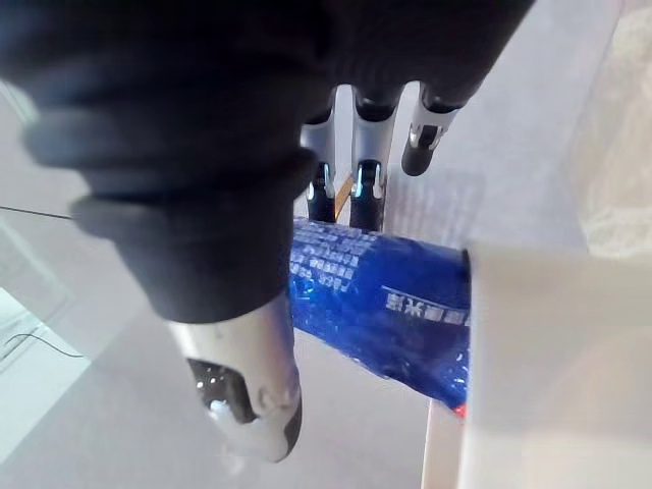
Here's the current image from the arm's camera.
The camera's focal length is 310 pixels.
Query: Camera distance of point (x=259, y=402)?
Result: 2.8 in
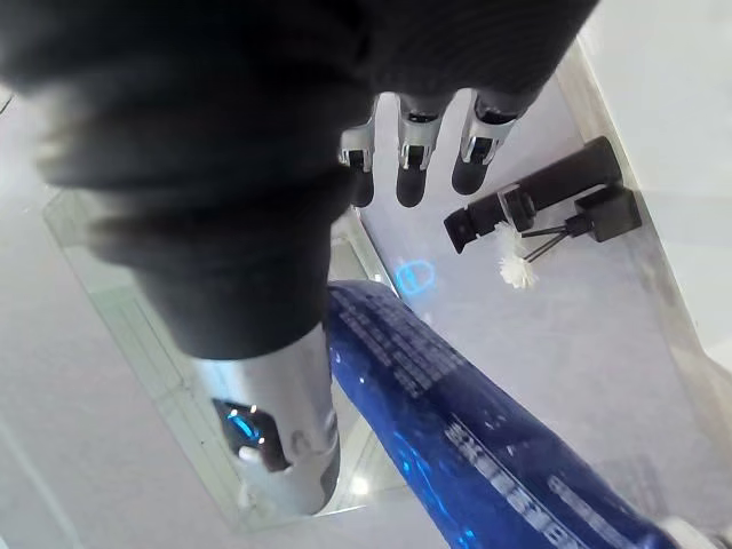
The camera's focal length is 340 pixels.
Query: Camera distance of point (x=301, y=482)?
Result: 3.2 in
